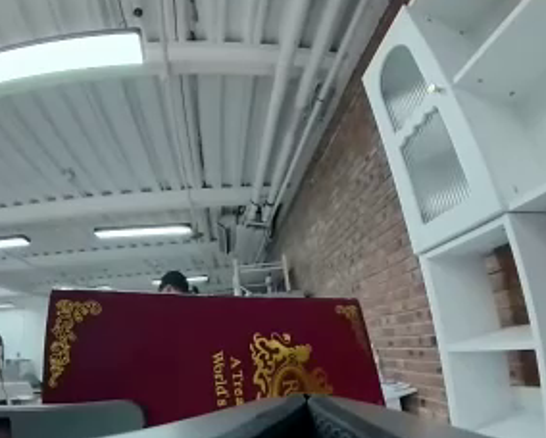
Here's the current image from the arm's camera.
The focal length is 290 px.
Would you say the spot at pixel (477, 8) sits under 4 ft away from the camera?
1. No
2. Yes
=> 2.
The spot at pixel (318, 254) or the spot at pixel (91, 45), which one's closer?
1. the spot at pixel (318, 254)
2. the spot at pixel (91, 45)
=> 2.
Is the spot at pixel (185, 264) set back farther from the camera than the spot at pixel (285, 54)?
1. No
2. Yes
=> 2.
Which one is less deep in the scene, the spot at pixel (402, 196) or the spot at pixel (193, 362)?
1. the spot at pixel (193, 362)
2. the spot at pixel (402, 196)
=> 1.
Taking depth into account, what's the distance between the spot at pixel (91, 45) and the spot at pixel (285, 54)?
1. 3.4 ft
2. 1.8 ft
=> 1.
Taking depth into account, what's the distance between the spot at pixel (477, 8) and the spot at pixel (318, 254)?
1. 19.2 ft
2. 11.4 ft
3. 6.8 ft
4. 4.0 ft
=> 3.
How far does the spot at pixel (185, 264) sit from the spot at pixel (402, 196)?
1. 8.0 ft
2. 4.6 ft
3. 13.9 ft
=> 3.
